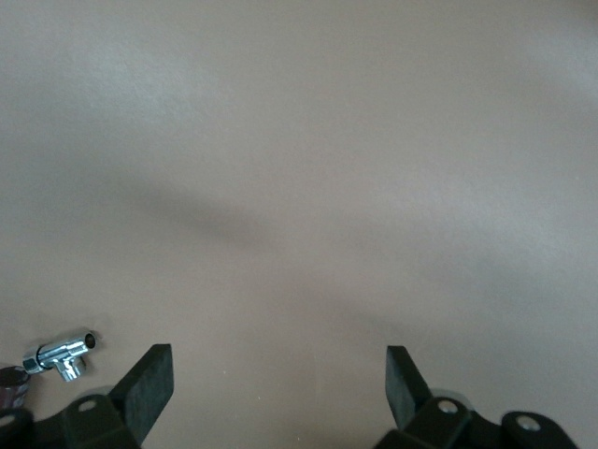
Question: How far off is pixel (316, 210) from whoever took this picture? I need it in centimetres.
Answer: Approx. 31.8 centimetres.

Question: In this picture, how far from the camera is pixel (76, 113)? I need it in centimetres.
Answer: Approx. 30.5 centimetres.

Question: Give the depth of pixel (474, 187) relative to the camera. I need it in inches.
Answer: Approx. 12.3 inches.

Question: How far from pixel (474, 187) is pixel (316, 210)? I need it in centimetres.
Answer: Approx. 13.9 centimetres.

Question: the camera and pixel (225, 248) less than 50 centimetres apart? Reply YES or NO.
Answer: YES.

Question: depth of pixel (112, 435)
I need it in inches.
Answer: Approx. 3.3 inches.

